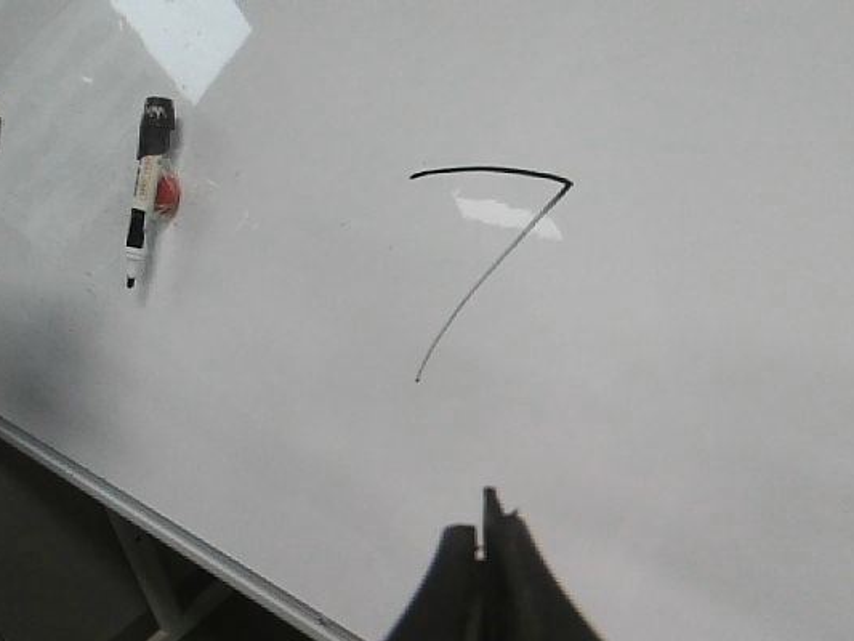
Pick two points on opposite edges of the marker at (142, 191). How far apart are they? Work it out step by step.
Physical size ≈ 13.7 cm
Edge pixels: (126, 270), (162, 98)
Apparent size = √((162 - 126)² + (270 - 98)²) = 176 px
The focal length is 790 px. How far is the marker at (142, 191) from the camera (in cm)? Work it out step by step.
Distance from the camera = focal length · physical size / apparent size = 790 · 13.7 / 176 = 61.5 cm
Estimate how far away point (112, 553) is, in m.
1.129
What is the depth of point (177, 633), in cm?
122.7
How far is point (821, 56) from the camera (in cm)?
36.6
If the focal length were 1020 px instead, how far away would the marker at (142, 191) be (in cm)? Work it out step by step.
Distance from the camera = focal length · physical size / apparent size = 1020 · 13.7 / 176 = 79.4 cm
